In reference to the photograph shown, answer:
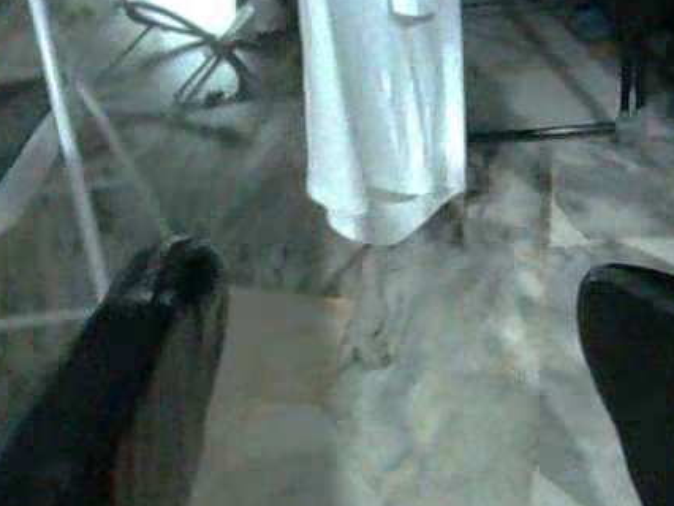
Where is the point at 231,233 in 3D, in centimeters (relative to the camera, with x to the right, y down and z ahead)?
(-19.4, -3.7, 118.8)

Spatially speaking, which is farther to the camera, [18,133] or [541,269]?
[541,269]

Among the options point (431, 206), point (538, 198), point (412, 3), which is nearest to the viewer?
point (412, 3)

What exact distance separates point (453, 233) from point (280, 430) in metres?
0.457

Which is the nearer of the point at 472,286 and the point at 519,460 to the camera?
the point at 519,460

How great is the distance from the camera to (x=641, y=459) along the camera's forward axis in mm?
83

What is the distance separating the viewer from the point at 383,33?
711mm

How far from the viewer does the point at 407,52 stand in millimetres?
741

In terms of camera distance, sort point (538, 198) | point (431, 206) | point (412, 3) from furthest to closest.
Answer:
point (538, 198), point (431, 206), point (412, 3)

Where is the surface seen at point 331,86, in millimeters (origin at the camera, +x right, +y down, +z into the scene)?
(-6, -180, 686)

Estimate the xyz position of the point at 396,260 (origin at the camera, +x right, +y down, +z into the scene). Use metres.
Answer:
(0.100, 0.011, 1.083)

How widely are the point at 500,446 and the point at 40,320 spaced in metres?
0.626

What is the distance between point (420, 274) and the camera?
1.051 m

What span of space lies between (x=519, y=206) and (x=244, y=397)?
585 mm

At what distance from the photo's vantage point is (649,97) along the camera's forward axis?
130.8 cm

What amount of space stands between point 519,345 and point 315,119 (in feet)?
1.514

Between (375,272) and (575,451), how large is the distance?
1.375 feet

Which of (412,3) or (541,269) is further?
(541,269)

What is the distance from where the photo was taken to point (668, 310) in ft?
0.255

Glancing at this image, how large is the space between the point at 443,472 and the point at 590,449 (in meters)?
0.189

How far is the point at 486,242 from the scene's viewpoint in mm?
1085

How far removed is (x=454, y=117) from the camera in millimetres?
843

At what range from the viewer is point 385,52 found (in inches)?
28.50
